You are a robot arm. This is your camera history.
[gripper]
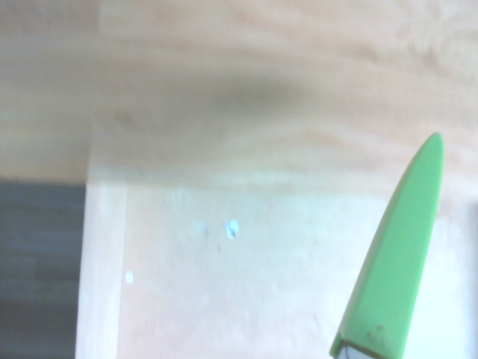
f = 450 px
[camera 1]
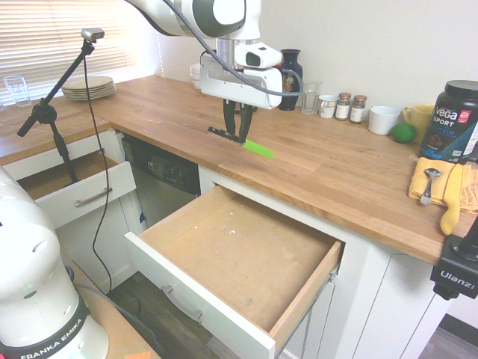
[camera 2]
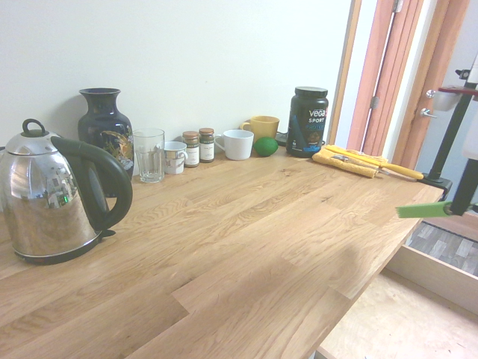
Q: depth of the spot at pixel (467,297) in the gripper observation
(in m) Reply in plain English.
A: The camera's distance to the spot at pixel (467,297) in the gripper observation comes out to 0.482 m.
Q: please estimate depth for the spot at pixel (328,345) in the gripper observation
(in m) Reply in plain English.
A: Relative to the camera, the spot at pixel (328,345) in the gripper observation sits at a depth of 0.484 m.
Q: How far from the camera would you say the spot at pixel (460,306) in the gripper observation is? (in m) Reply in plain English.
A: The distance from the camera to the spot at pixel (460,306) in the gripper observation is 0.482 m.
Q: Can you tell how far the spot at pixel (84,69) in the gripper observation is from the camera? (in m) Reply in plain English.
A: The spot at pixel (84,69) in the gripper observation has a depth from the camera of 0.300 m.
